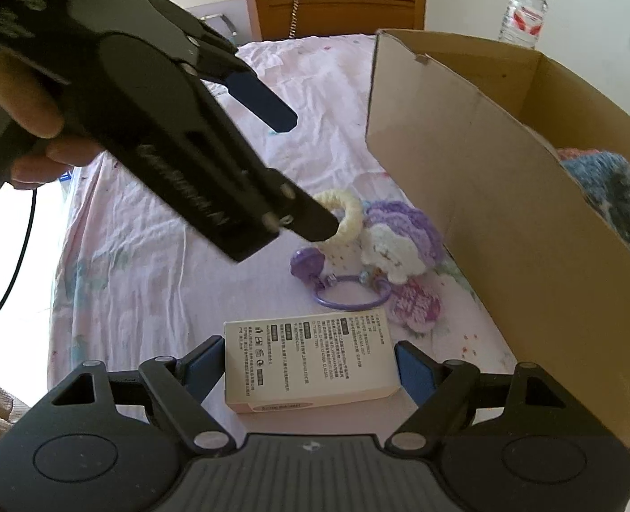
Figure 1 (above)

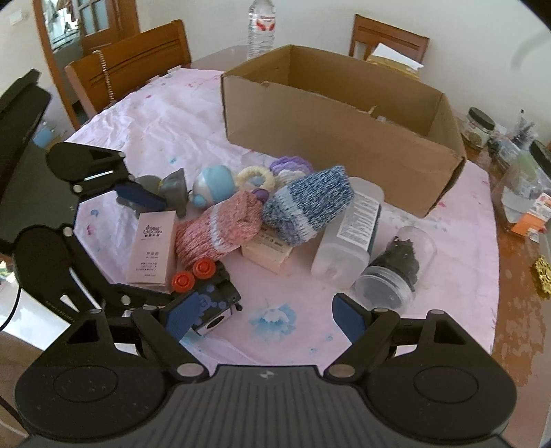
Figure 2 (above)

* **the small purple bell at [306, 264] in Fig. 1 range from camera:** 7 inches
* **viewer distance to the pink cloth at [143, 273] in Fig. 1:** 8 inches
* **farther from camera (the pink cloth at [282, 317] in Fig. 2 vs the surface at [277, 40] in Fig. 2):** the surface at [277, 40] in Fig. 2
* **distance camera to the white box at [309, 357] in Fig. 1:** 5 inches
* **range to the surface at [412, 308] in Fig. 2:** 8 inches
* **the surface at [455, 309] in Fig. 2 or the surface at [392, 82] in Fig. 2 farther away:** the surface at [392, 82] in Fig. 2
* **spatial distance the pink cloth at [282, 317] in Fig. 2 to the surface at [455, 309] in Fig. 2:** 7 inches
